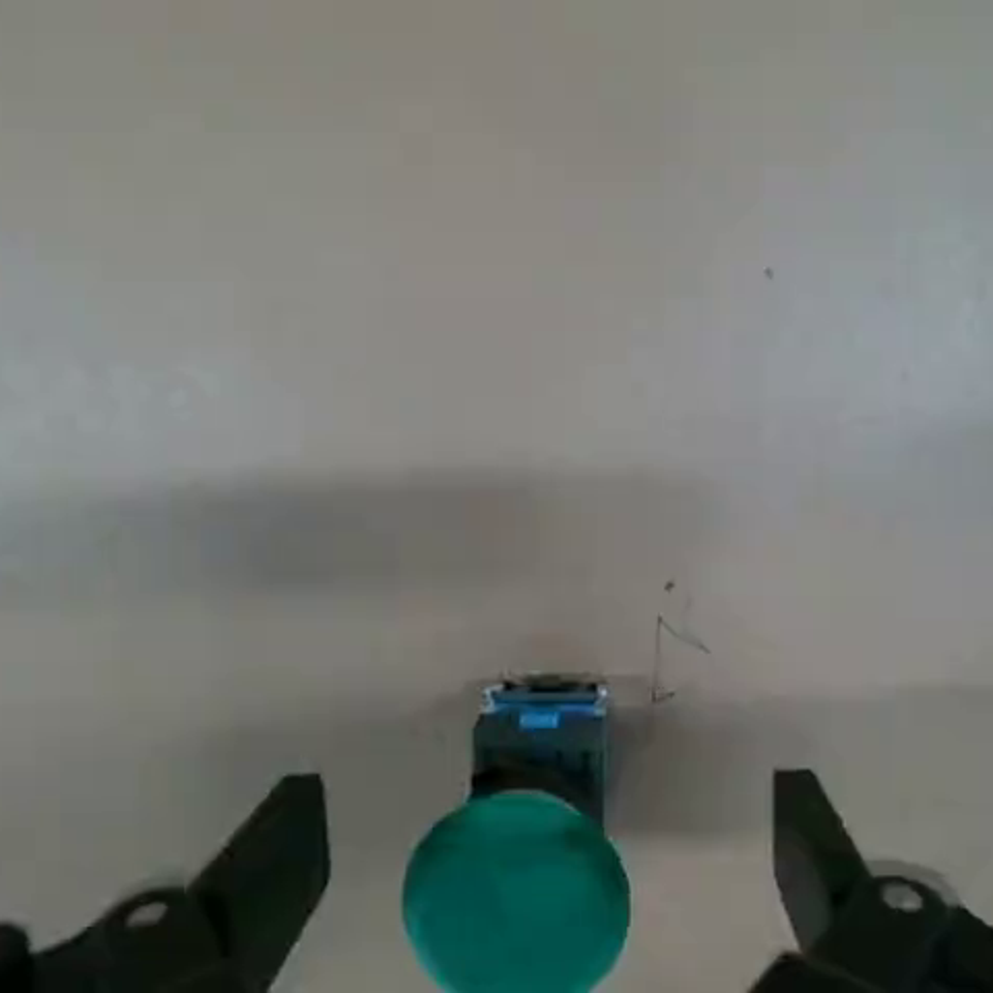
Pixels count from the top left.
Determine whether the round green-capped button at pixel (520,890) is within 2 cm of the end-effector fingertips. No
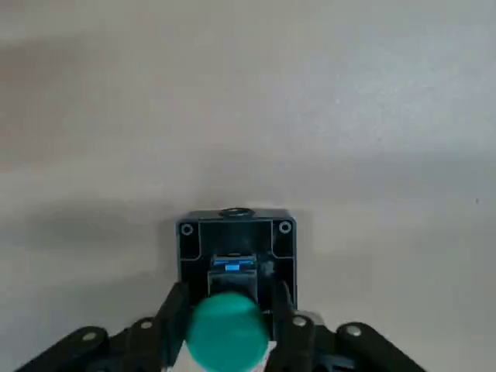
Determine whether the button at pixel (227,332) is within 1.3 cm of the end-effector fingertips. No
